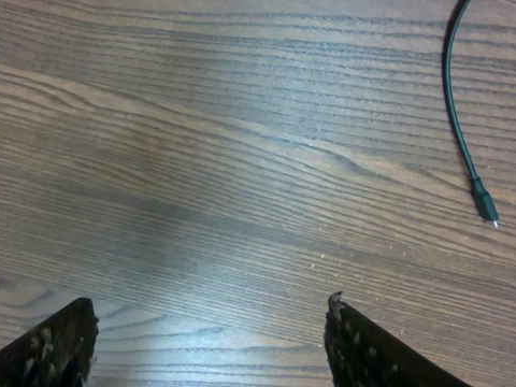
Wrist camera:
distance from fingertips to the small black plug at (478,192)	10 inches
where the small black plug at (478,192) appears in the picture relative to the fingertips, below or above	above
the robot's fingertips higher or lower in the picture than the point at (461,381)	higher
